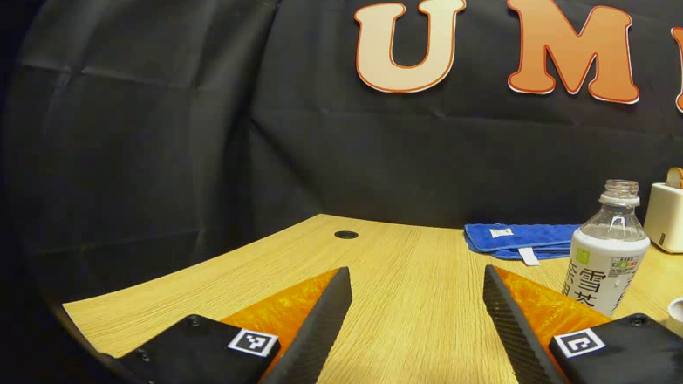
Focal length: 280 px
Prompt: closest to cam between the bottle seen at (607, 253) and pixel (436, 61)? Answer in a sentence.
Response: The bottle seen at (607, 253) is closest.

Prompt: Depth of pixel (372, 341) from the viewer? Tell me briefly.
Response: Approximately 27.3 cm.

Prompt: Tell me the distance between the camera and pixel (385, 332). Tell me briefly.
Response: 28.9 cm.

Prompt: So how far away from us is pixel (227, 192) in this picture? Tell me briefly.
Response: Estimated at 76.3 cm.

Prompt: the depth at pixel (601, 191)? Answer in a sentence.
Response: It's about 46.9 cm away.

